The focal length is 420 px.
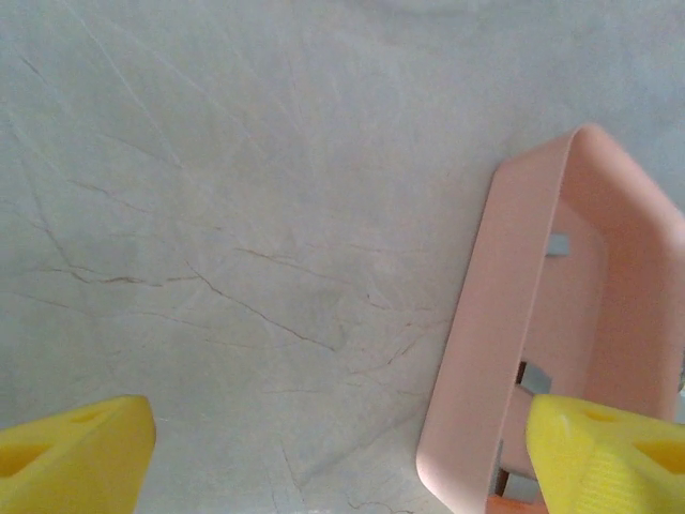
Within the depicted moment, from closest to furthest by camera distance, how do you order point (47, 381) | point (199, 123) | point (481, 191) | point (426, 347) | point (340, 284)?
1. point (47, 381)
2. point (199, 123)
3. point (340, 284)
4. point (426, 347)
5. point (481, 191)

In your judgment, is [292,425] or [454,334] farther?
[454,334]

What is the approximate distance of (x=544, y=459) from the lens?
8.6 centimetres

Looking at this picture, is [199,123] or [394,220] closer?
[199,123]

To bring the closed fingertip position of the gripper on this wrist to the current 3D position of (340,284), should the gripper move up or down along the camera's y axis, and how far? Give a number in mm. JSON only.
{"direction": "up", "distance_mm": 25}

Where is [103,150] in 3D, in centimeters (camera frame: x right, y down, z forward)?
(-7.0, -3.3, 12.6)

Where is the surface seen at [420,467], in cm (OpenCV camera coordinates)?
(3.6, 9.0, 17.9)

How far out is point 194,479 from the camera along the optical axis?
13.6 centimetres

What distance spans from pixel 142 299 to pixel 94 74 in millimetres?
69

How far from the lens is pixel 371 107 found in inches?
6.98

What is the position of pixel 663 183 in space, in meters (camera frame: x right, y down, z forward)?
(0.246, -0.056, 0.313)

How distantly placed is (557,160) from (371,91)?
83 mm

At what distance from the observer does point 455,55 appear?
20.4cm

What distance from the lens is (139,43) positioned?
132 millimetres

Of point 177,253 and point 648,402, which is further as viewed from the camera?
point 648,402

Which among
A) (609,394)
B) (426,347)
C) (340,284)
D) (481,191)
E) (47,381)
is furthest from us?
(609,394)

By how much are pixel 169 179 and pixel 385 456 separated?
13.8 cm

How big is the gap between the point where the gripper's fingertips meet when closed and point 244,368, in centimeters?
6.2

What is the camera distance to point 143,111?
13.2cm

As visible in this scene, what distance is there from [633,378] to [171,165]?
257 mm

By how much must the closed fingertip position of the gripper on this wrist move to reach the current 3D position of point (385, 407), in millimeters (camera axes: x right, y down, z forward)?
(20, 27, 83)

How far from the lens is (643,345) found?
23.3cm

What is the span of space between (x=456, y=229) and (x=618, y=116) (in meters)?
0.177

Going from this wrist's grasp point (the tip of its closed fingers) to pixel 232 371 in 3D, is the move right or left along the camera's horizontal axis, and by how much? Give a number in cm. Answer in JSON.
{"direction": "left", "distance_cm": 3.6}

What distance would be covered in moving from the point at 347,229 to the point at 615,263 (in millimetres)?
195

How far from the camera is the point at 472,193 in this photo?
207 mm

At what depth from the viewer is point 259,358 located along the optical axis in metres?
0.149
